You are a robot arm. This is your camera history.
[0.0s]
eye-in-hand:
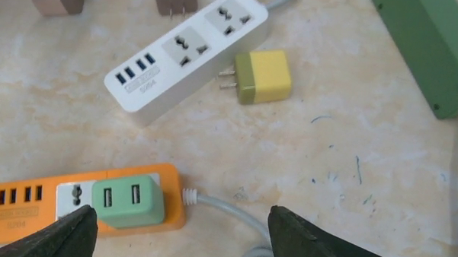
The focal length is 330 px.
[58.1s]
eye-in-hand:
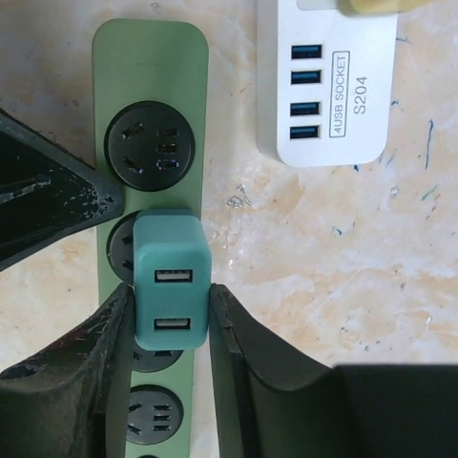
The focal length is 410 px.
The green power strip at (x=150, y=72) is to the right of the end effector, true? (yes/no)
No
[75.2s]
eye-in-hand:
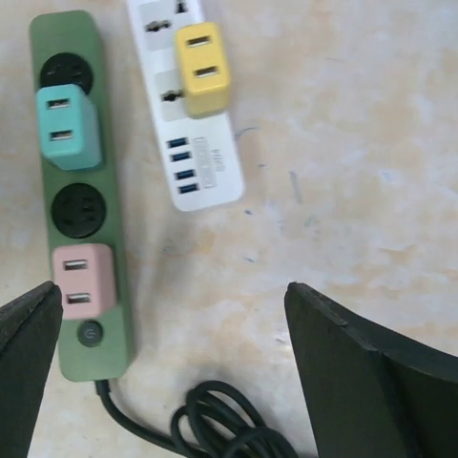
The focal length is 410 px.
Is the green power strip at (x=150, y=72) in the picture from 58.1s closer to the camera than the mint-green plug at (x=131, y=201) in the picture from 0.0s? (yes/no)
Yes
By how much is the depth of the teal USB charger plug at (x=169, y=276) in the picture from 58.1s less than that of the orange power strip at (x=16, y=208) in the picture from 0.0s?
4.8 inches
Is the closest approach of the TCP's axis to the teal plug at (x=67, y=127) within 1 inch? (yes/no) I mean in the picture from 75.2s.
No
